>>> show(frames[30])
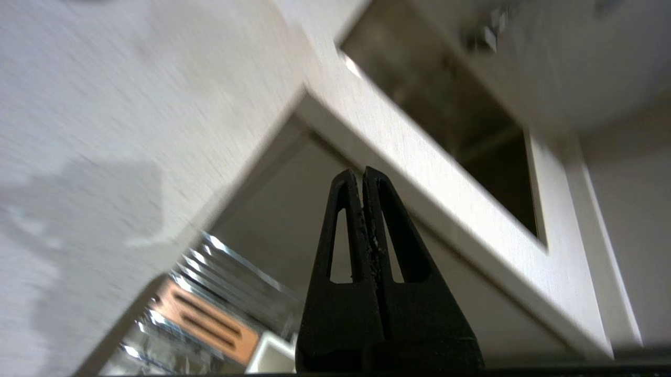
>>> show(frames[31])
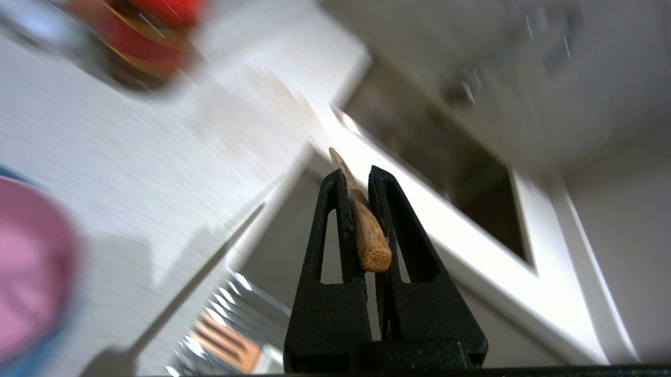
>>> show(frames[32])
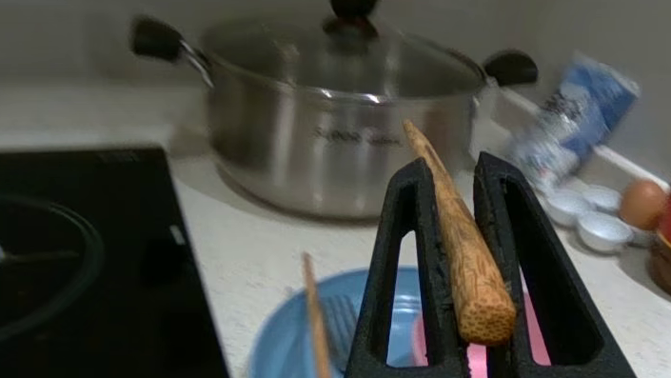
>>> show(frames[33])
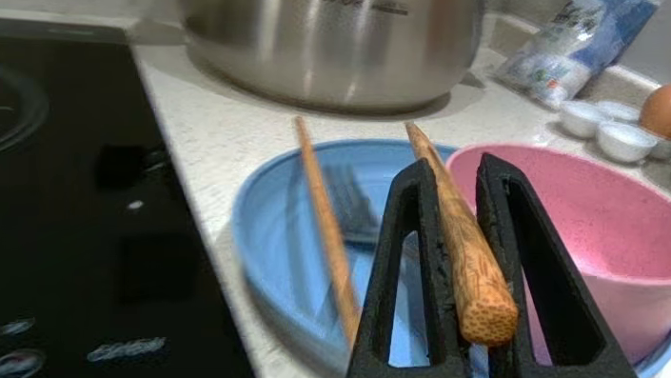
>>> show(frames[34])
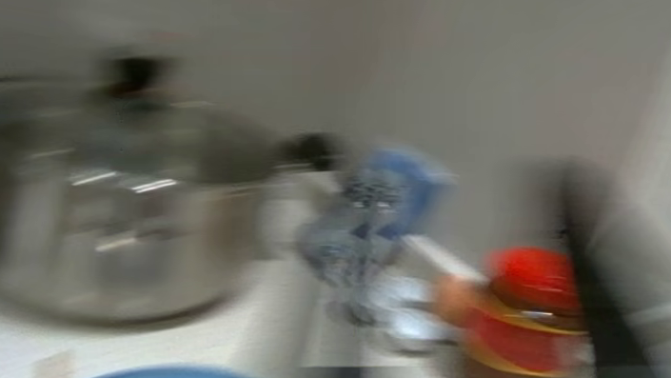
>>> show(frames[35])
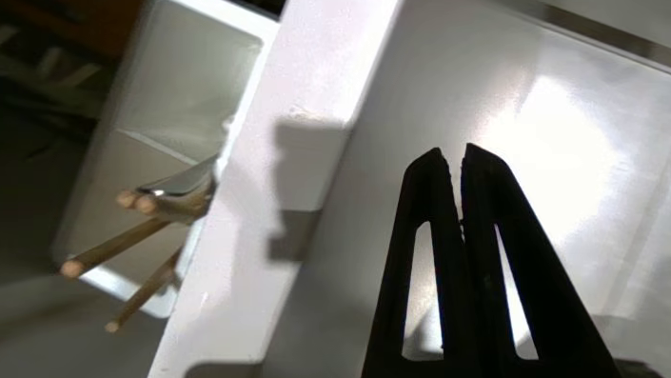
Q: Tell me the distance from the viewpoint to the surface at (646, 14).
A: about 0.622 metres
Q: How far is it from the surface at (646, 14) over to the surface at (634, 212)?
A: about 0.311 metres
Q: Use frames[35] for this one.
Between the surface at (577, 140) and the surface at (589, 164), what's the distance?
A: about 0.038 metres
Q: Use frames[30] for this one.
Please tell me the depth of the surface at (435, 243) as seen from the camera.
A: about 0.499 metres
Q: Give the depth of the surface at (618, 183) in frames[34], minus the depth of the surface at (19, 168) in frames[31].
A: 0.243 metres
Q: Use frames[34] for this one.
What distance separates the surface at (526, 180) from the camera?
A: about 0.563 metres
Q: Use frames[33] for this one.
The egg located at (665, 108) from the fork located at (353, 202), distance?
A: about 0.310 metres
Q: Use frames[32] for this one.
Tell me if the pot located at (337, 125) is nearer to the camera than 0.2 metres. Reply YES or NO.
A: NO
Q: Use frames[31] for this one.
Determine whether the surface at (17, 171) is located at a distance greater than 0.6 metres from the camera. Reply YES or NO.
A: NO
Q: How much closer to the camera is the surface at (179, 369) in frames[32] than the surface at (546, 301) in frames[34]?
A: 0.094 metres
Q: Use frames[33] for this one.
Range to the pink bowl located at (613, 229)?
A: about 0.277 metres
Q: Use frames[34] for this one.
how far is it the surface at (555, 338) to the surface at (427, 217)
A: about 0.229 metres
